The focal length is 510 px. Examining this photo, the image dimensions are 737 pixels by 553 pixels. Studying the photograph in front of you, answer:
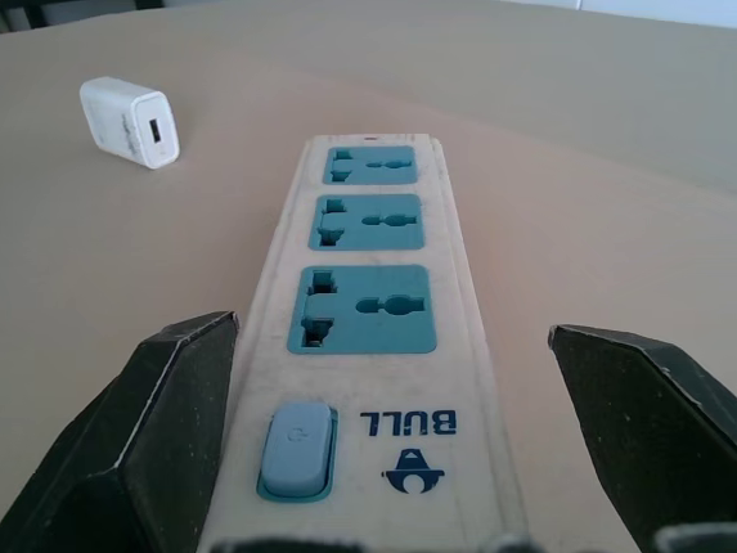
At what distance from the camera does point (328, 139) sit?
0.202m

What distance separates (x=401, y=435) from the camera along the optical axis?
0.309 ft

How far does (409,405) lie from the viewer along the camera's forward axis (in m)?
0.099

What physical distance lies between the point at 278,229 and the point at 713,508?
0.115m

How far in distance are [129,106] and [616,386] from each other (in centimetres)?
26.7

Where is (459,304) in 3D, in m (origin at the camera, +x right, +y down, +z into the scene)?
(0.022, 0.007, 0.124)

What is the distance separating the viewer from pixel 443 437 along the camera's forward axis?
0.094 meters

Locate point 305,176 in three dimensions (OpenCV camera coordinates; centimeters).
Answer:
(-2.2, -3.5, 17.7)

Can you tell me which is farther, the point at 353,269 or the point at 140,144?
the point at 140,144

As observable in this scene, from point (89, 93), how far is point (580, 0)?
57.3cm

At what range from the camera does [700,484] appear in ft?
0.209

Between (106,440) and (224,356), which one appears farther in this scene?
(224,356)

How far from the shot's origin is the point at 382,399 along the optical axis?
0.327 ft

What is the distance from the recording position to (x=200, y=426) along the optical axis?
79 mm

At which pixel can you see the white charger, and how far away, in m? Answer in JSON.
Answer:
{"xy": [133, 122], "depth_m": 0.266}

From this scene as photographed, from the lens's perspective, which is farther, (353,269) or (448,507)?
(353,269)

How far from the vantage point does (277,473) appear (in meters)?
0.081

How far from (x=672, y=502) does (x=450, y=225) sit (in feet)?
0.313
